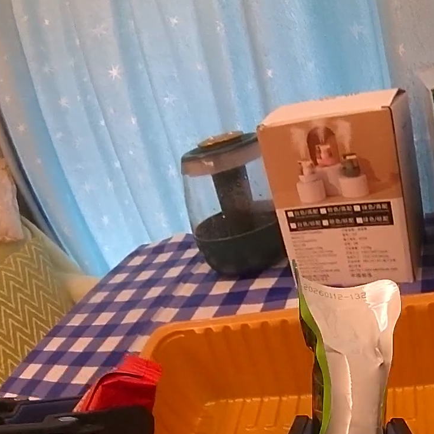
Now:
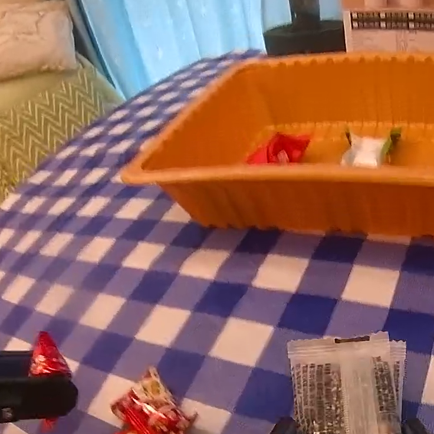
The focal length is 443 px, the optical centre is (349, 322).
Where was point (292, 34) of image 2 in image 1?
[225, 236]
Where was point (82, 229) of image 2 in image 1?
out of view
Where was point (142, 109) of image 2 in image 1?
[77, 339]
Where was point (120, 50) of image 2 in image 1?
[66, 216]
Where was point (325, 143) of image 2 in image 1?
out of view
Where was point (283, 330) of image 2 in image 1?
out of view
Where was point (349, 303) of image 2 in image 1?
out of view
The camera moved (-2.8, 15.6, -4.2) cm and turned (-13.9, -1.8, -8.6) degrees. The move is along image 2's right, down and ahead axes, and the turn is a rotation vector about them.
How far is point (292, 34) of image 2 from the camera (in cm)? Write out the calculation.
Same point in image 1: (225, 236)
Lens distortion: too large to triangulate
Estimated depth ≈ 51.4 cm
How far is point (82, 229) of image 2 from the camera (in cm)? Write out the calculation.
Same point in image 1: out of view, so can't triangulate
Estimated depth ≈ 33.5 cm
